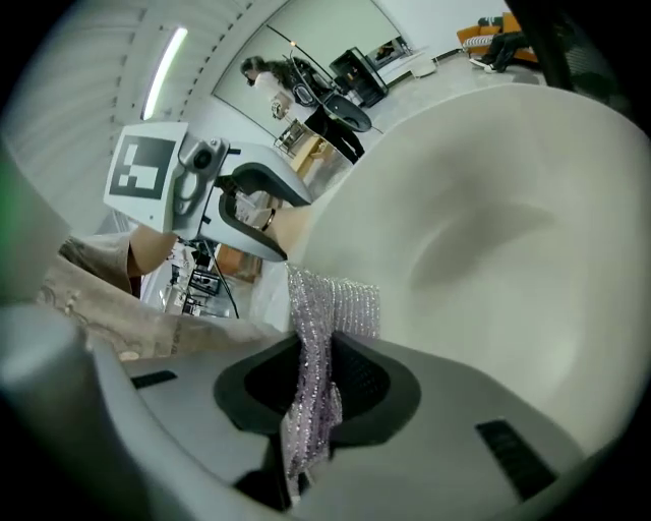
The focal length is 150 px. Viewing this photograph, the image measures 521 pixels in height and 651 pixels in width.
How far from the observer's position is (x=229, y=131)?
8.213 feet

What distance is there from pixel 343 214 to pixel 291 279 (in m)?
0.072

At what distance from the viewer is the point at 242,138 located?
2.708 m

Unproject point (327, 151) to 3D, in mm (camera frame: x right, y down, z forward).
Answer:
(24, -1276, 1652)

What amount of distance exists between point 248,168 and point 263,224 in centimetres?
6.2

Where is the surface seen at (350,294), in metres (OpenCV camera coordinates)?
(0.020, 0.031, 0.121)

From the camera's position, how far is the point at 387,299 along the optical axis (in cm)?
13.6

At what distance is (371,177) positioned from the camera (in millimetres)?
122

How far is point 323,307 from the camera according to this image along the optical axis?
105 mm

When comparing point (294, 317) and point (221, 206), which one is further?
point (221, 206)

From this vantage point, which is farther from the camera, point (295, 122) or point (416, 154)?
point (295, 122)

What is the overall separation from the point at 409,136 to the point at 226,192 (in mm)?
176

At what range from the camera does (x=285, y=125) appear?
267.7 centimetres

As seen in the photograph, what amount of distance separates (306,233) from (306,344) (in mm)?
90

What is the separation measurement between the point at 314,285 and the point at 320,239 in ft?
0.146

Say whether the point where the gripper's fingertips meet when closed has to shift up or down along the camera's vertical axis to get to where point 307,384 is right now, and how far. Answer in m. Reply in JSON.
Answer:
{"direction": "down", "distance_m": 0.035}

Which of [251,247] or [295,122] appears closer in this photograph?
[251,247]

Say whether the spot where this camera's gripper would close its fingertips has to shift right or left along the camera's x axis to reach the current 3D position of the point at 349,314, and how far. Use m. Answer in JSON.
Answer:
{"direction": "right", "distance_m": 0.026}

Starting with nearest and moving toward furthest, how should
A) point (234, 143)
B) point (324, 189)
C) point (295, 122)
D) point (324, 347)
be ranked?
point (324, 347)
point (234, 143)
point (324, 189)
point (295, 122)

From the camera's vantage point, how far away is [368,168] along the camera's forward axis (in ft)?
0.387

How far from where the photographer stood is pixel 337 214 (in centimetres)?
13.2

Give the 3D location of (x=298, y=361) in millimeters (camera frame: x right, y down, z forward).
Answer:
(-18, 71, 90)

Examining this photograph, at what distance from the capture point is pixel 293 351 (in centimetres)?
8.5

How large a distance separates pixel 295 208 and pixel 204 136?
4407 mm

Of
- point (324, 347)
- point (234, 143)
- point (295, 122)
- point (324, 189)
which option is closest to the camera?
point (324, 347)

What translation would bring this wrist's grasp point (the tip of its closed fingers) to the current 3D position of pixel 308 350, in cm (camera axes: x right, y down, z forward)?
(-0.4, 0.9, -1.6)

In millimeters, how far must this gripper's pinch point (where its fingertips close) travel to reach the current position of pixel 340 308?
24
